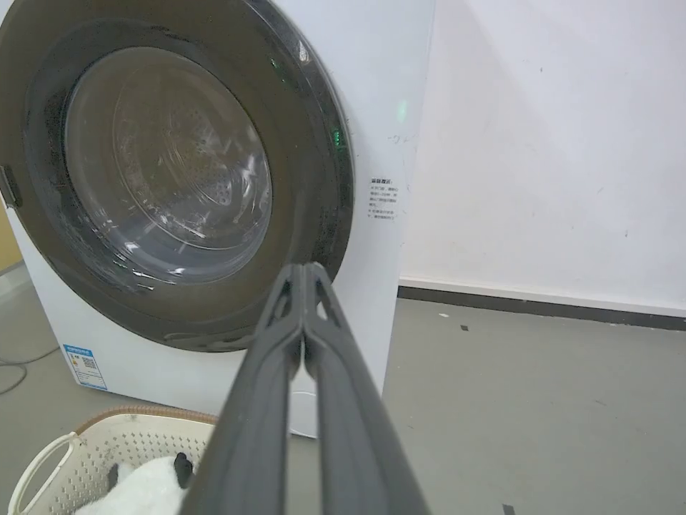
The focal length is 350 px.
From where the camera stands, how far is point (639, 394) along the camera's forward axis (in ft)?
2.601

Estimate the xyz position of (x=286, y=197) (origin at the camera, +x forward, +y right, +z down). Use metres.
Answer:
(0.386, -0.063, -0.067)

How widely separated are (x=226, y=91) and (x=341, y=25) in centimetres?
15.0

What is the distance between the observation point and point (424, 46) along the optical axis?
329 millimetres

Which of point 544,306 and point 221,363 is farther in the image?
point 544,306

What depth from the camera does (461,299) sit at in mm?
1018

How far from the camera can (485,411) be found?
0.732 metres

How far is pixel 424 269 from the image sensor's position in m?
1.004

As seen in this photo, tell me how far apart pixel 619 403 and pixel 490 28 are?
810 mm

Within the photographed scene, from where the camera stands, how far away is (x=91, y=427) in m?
0.465

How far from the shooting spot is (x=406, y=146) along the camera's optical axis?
37.0 centimetres

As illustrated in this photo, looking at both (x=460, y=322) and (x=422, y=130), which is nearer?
(x=422, y=130)

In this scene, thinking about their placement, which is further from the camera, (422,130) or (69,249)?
(422,130)

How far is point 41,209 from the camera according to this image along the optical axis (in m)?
0.438

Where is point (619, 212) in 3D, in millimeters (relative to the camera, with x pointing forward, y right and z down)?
(881, 639, -106)

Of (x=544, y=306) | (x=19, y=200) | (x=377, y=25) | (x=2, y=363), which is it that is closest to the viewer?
(x=377, y=25)

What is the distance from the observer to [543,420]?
72.3 cm

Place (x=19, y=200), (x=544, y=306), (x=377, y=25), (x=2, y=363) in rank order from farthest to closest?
(x=544, y=306) > (x=2, y=363) > (x=19, y=200) > (x=377, y=25)

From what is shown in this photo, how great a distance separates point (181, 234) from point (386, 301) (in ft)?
1.046

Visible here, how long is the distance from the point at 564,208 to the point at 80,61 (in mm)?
980

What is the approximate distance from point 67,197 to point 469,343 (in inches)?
34.90

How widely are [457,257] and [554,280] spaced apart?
0.808 feet

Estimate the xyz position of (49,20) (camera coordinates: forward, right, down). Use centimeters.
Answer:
(32.0, -30.8, -25.2)
